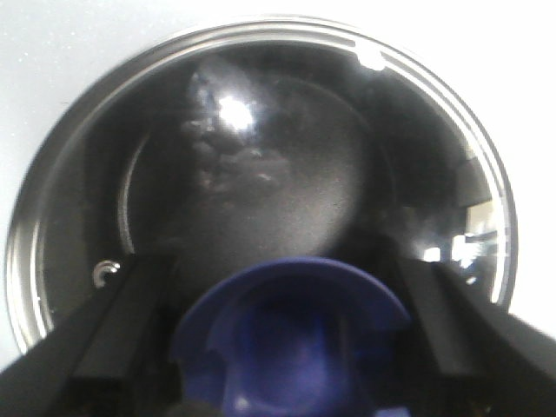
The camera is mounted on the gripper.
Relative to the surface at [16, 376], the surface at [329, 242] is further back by 0.155 m.
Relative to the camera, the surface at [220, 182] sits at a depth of 0.215 m.
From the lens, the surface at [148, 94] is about 0.178 m away.
